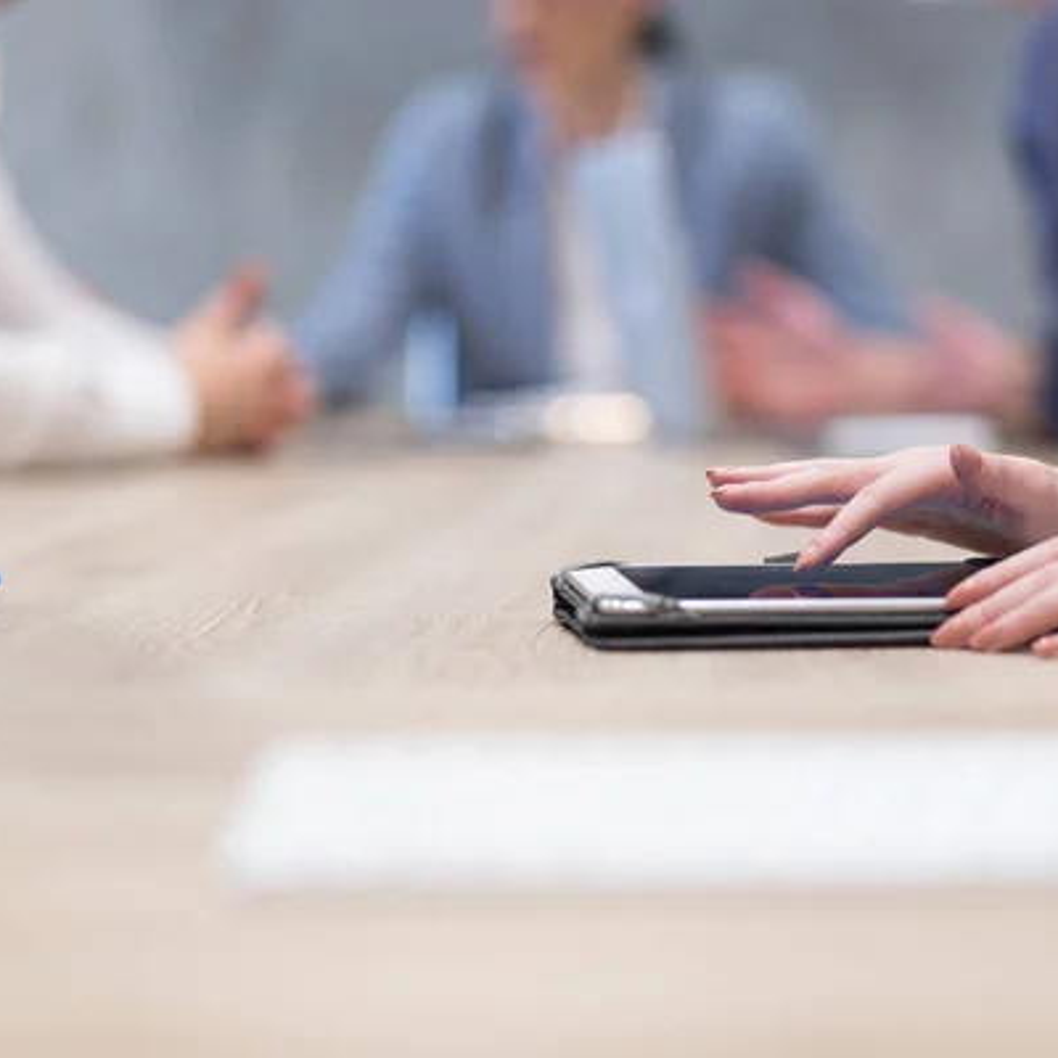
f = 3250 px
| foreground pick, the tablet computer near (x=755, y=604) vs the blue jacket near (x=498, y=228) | the tablet computer |
